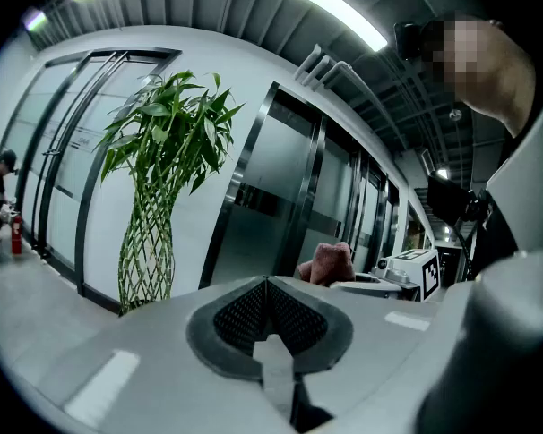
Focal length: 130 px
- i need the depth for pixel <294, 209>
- 132.5 cm.
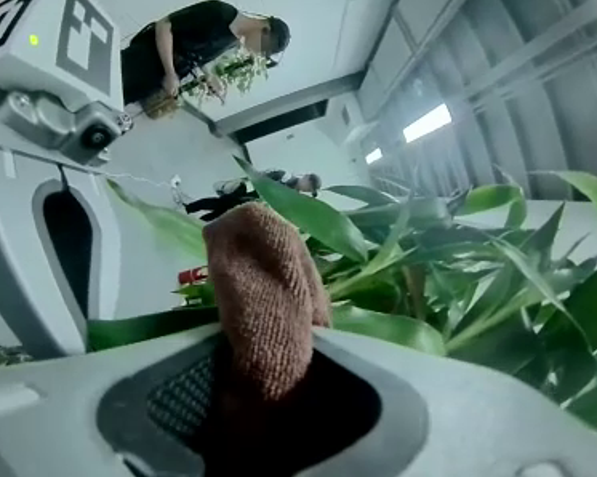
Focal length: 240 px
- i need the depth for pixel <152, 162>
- 224.5 cm.
